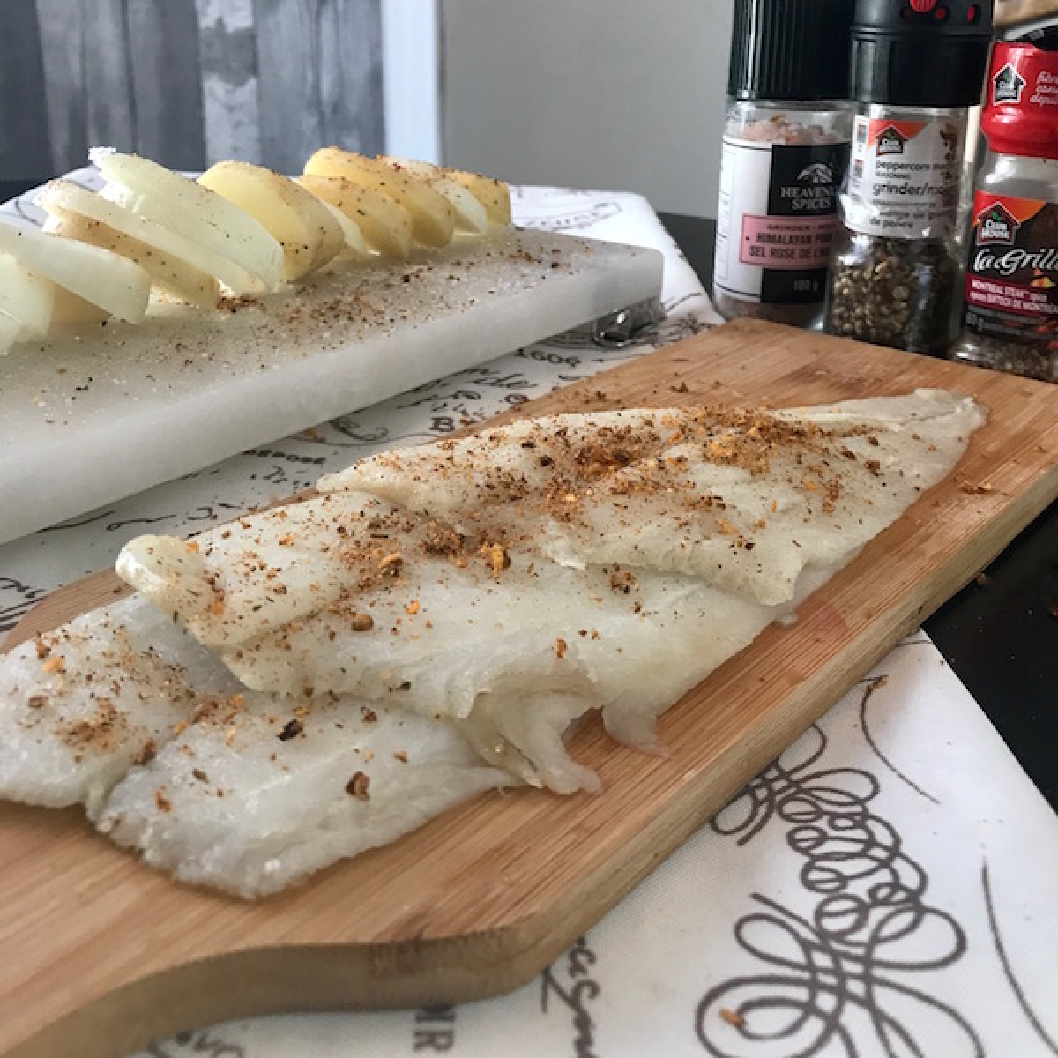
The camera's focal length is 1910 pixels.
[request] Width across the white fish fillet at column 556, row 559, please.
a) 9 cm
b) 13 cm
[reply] a
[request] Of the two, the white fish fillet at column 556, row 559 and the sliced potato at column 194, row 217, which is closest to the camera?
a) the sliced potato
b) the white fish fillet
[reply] b
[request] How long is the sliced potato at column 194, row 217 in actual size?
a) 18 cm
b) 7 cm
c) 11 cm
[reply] b
